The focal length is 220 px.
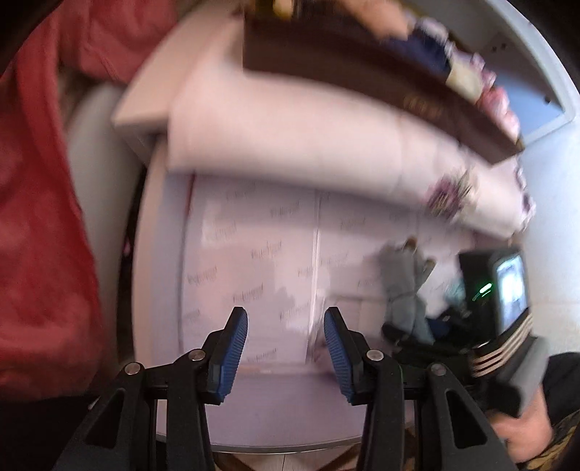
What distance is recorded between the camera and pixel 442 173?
0.469 ft

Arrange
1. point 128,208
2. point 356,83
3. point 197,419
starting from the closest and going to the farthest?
point 197,419 → point 356,83 → point 128,208

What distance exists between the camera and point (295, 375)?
216 mm

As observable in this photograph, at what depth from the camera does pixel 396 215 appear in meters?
0.24

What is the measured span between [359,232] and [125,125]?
0.24 meters

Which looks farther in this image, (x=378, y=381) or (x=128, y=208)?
(x=128, y=208)

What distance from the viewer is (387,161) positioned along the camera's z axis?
0.14m

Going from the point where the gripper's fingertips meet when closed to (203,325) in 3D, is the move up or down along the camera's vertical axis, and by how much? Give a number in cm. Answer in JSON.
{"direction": "down", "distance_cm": 4.0}

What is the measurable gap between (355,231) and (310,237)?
52 millimetres

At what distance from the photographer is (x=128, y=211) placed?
203 millimetres

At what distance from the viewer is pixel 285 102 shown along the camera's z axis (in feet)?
0.39

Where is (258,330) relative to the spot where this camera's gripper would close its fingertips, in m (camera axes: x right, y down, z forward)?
(-0.028, 0.045, 0.082)

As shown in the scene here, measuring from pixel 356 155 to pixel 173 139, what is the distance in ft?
0.39

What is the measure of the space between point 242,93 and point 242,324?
137 millimetres

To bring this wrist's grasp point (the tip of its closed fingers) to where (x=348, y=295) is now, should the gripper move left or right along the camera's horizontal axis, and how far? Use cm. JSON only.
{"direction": "right", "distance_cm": 6.7}

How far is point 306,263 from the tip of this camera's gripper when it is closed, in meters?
0.10

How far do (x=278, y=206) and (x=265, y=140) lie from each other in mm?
103

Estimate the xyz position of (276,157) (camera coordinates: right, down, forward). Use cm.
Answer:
(-0.6, -5.9, 13.1)

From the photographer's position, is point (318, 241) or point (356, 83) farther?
point (318, 241)

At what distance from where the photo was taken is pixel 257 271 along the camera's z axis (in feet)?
0.71

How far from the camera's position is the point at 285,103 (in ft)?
0.39

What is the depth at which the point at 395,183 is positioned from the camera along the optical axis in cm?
14.9

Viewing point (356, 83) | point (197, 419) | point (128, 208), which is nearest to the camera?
point (197, 419)

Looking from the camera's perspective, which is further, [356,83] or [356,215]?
[356,215]

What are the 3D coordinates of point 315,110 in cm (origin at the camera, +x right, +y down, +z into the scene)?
(1.9, -9.1, 12.3)

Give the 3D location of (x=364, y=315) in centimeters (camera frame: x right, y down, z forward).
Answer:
(8.7, 7.2, 23.2)
